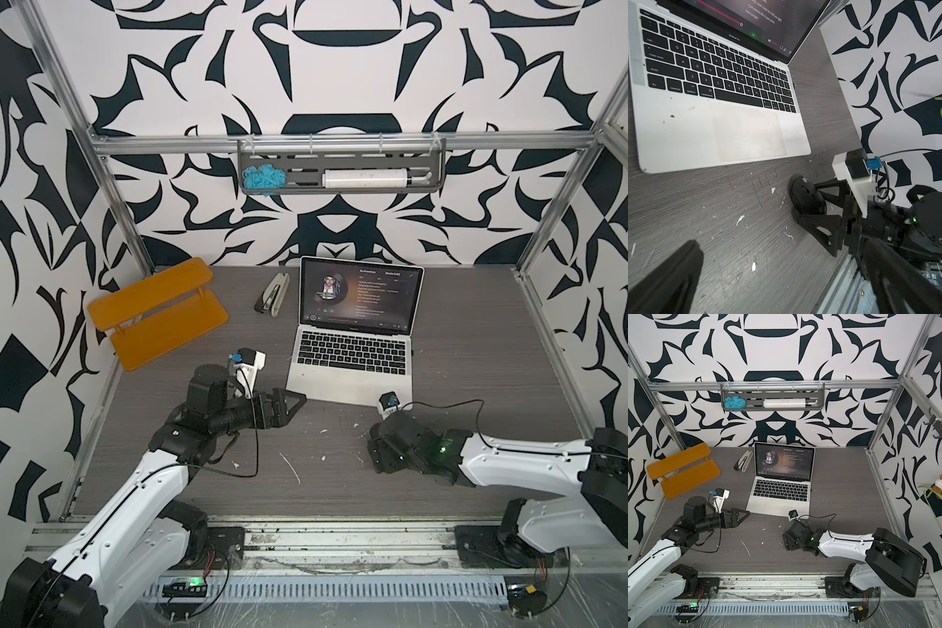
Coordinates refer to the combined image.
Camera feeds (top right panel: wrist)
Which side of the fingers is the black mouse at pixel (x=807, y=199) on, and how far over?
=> Right: 49 millimeters.
